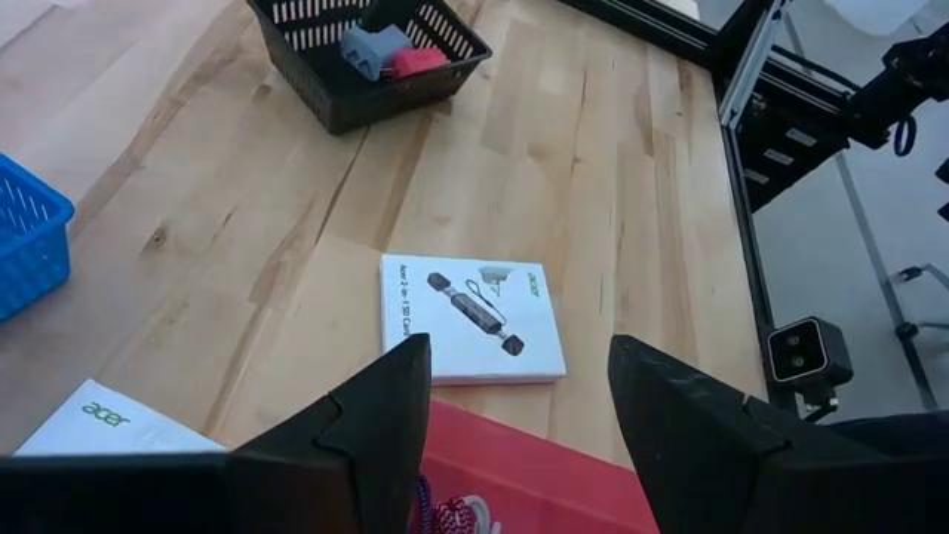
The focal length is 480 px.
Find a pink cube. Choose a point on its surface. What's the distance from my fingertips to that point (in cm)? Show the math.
Where the fingertips would meet: at (523, 355), depth ≈ 11.0 cm
Pink cube: at (418, 60), depth ≈ 38.6 cm
Forward = object depth − fingertip depth = 38.6 − 11.0 = 27.6 cm
Right of the fingertips ≈ -5.8 cm
Down from the fingertips ≈ -18.9 cm
Total distance = √(forward² + right² + down²) = √(27.6² + (-5.8)² + (-18.9)²) = 34.0 cm
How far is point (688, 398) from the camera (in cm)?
7.3
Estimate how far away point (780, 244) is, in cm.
192.6
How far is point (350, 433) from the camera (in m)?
0.062
